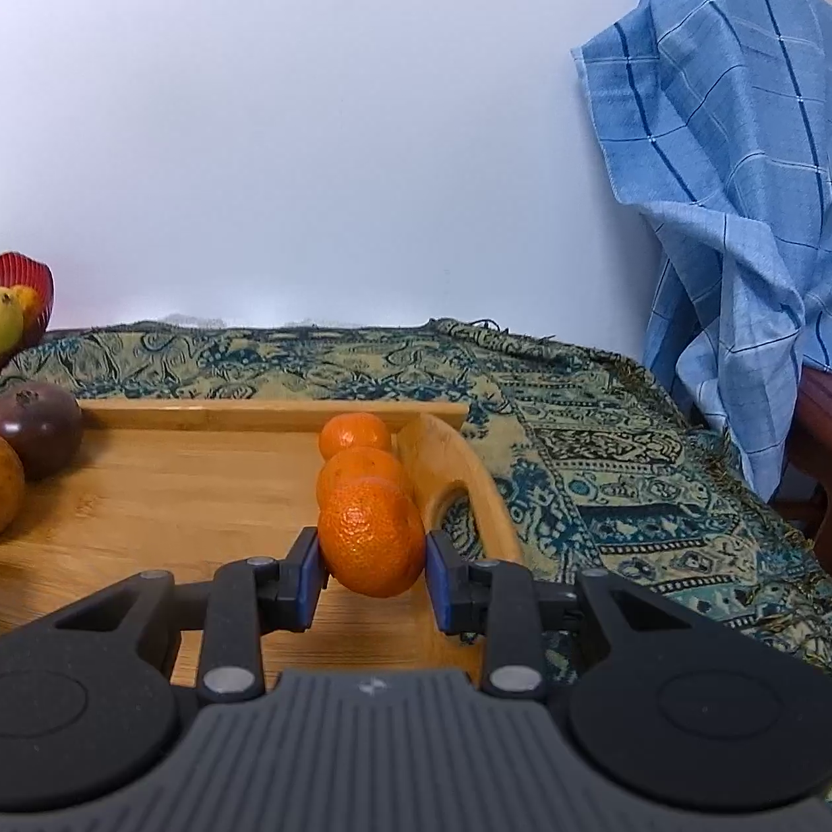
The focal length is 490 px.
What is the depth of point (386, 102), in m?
0.502
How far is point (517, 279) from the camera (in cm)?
60.6
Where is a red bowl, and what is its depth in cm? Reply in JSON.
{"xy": [8, 269], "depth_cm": 46.6}
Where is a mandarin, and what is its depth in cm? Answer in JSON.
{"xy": [371, 531], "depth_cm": 13.3}
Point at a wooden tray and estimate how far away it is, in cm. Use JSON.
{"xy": [188, 489], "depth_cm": 24.4}
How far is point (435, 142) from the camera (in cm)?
52.6
